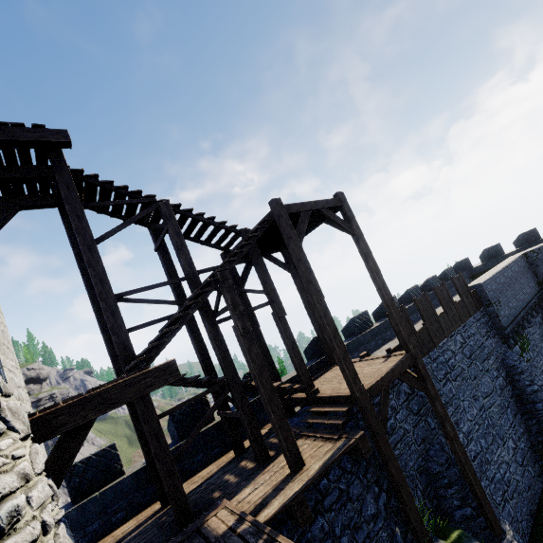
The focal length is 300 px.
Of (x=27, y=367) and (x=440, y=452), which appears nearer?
(x=440, y=452)

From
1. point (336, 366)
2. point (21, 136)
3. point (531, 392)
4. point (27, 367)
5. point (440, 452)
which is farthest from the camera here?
point (27, 367)

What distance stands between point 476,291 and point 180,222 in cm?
1541

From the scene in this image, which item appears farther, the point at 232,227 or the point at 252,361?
the point at 232,227

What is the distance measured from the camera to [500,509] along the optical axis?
1101 centimetres

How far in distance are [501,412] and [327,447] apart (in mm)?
11076

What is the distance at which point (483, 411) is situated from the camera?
12.6 meters

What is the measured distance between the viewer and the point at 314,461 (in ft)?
23.0

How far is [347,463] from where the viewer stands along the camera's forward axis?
7.49 meters

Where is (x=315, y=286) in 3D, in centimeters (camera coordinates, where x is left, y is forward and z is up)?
(-125, 854, -45)

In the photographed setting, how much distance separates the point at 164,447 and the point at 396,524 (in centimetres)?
623

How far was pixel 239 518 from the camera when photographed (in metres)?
5.93

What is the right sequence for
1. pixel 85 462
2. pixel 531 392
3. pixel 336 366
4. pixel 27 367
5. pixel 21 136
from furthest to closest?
pixel 27 367 → pixel 531 392 → pixel 336 366 → pixel 85 462 → pixel 21 136

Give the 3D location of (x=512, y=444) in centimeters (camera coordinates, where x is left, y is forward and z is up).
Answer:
(-1070, 1285, -772)

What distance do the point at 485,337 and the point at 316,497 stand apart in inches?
513

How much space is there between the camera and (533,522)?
11.7 m

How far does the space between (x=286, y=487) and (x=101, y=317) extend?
6.69 metres

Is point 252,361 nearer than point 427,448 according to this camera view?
Yes

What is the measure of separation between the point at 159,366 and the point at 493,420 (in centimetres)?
1482

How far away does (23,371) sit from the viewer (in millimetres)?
71545

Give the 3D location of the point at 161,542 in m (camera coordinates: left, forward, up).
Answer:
(2.38, 6.50, -5.90)

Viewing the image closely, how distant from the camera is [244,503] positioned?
656 cm

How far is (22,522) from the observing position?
2.94 metres
